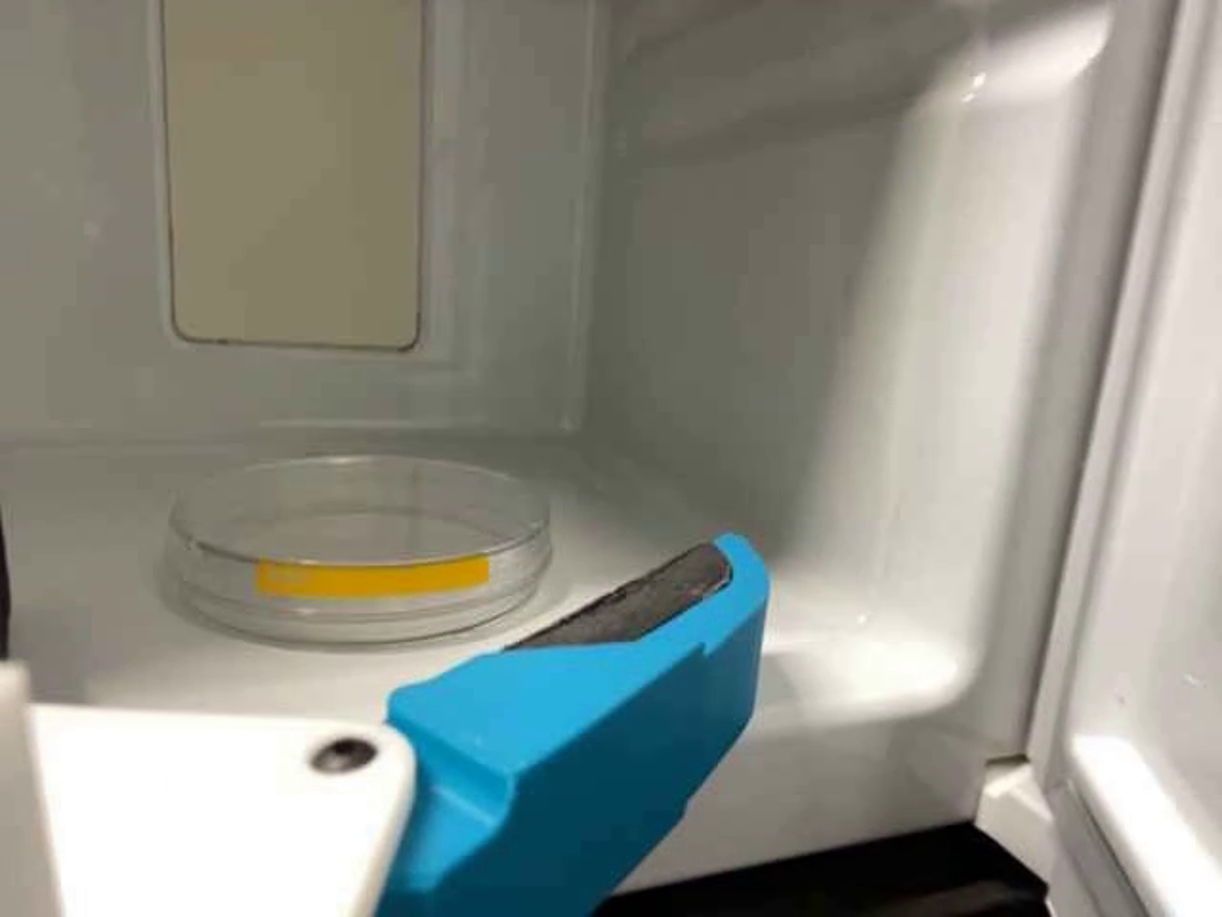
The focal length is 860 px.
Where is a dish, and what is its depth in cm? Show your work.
Position in the image: (365, 608)
Edges: (165, 550), (550, 550)
Size in pixels = 550 - 165 = 385 px
True size ≈ 8.5 cm
Depth = focal length * true size / size in pixels = 860 * 8.5 / 385 = 19.0 cm
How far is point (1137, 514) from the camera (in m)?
0.155
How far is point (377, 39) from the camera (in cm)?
33.4
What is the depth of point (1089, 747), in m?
0.161
